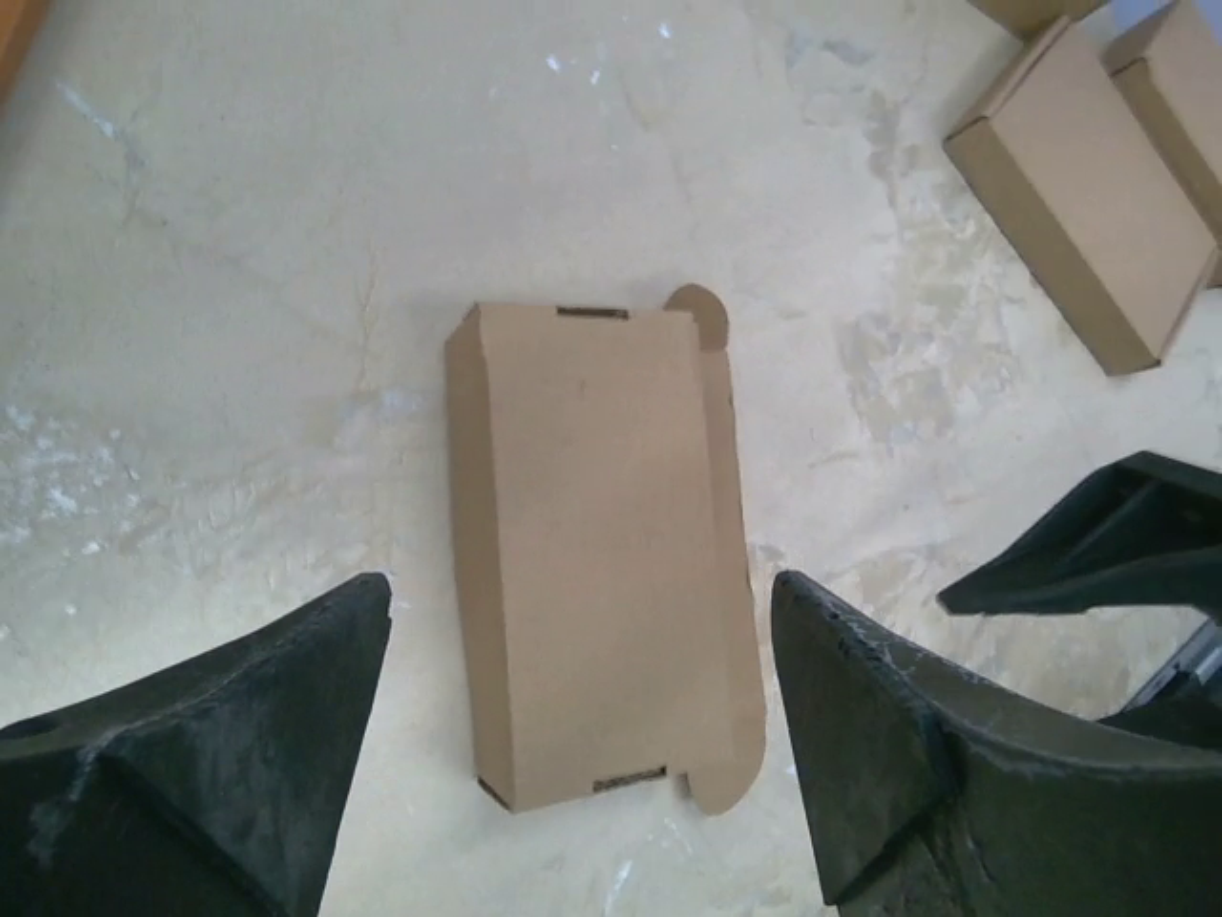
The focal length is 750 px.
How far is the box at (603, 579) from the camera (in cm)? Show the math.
Physical span ≈ 17.8 cm
Endpoints: (577, 306), (624, 784)
Apparent span = √((624 - 577)² + (784 - 306)²) = 480 px
Distance = focal length × physical span / apparent span = 750 × 17.8 / 480 = 27.8 cm
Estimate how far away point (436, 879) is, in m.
0.288
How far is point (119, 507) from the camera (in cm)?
26.0
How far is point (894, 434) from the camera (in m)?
0.416
